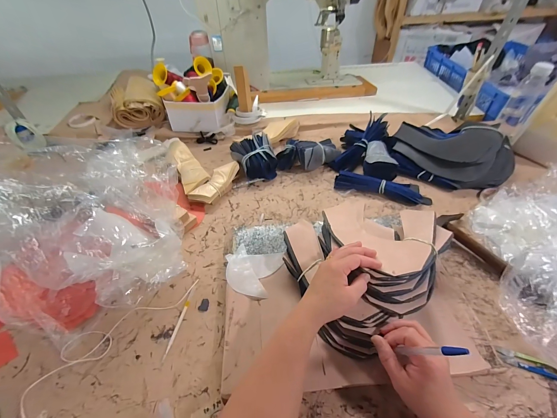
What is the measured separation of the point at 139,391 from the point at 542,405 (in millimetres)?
556

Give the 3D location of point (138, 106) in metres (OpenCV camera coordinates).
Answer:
(-0.427, -0.312, 0.784)

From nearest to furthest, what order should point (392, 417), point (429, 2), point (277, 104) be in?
point (392, 417) → point (277, 104) → point (429, 2)

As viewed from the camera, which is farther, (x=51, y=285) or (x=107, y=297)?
(x=107, y=297)

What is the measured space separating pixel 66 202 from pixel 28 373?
0.262 meters

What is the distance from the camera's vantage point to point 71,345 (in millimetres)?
402

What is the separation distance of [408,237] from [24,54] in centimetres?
162.9

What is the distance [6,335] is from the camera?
0.423 metres

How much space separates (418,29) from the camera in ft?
5.935

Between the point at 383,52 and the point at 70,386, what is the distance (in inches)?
94.66

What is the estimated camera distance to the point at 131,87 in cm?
85.8

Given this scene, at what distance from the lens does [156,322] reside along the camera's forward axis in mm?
438

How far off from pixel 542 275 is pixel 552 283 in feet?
0.048

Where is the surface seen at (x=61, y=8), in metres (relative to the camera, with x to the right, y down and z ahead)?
(-1.050, -0.973, 1.250)

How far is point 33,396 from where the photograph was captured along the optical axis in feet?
1.181

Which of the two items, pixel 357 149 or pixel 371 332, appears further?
pixel 357 149

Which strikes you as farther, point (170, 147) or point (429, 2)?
point (429, 2)

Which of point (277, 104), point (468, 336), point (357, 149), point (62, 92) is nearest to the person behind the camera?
point (468, 336)

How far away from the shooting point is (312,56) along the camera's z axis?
125.1cm

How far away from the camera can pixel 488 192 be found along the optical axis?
622 millimetres

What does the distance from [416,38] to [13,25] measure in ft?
7.491

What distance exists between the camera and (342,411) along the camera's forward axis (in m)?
0.349

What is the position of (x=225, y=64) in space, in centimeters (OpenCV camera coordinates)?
(-19.0, -51.2, 91.6)
